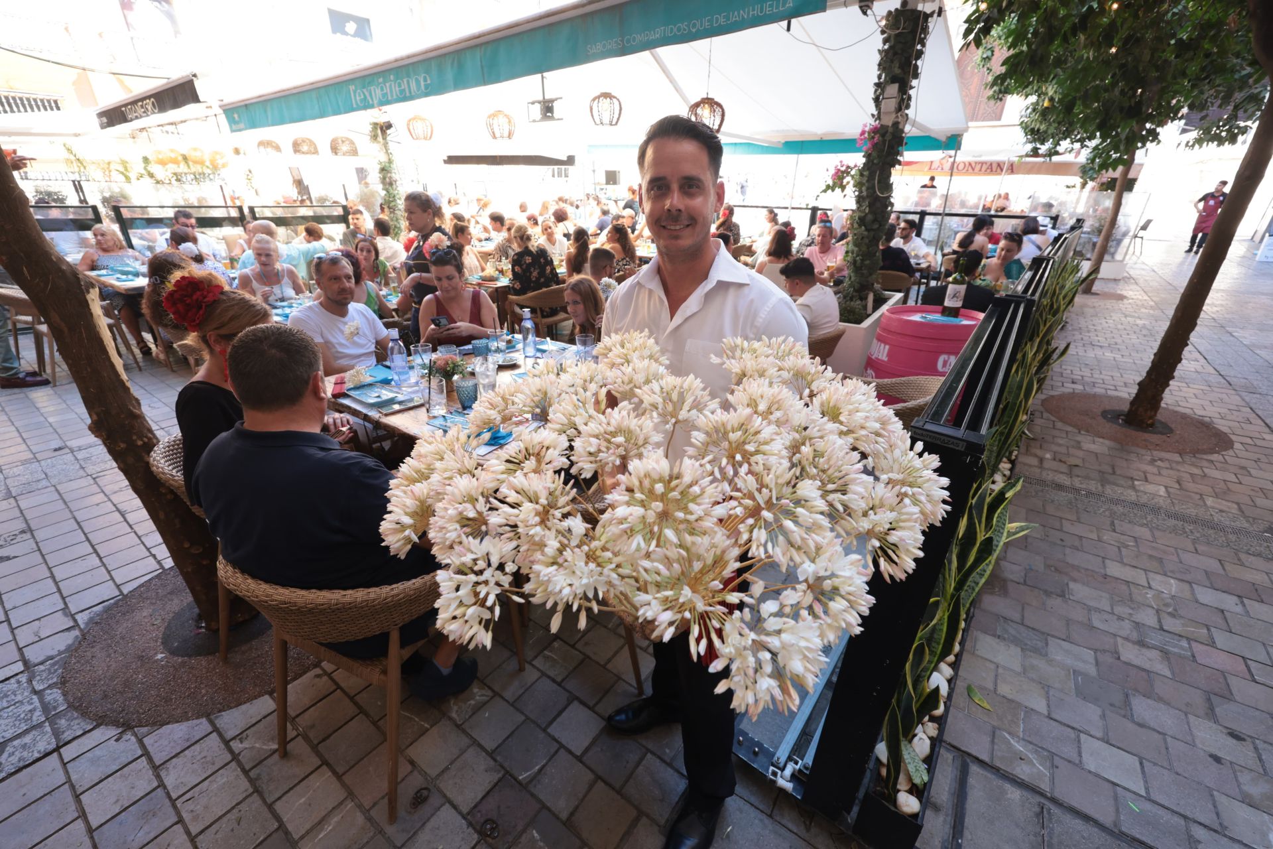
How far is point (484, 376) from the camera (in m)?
3.02
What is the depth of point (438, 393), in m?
3.02
